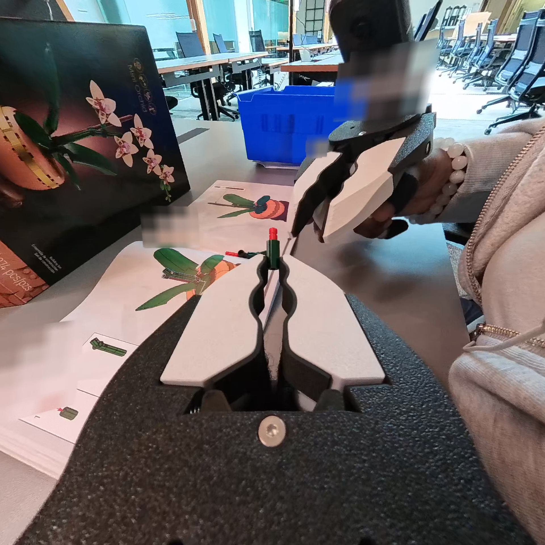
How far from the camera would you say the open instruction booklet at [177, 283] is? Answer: 220mm.
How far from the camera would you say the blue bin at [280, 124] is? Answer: 380mm.
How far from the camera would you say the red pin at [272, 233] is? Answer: 132mm.
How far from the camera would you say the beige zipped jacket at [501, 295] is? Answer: 135mm.
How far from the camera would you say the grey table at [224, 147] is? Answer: 552mm.
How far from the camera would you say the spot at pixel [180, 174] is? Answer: 359mm.
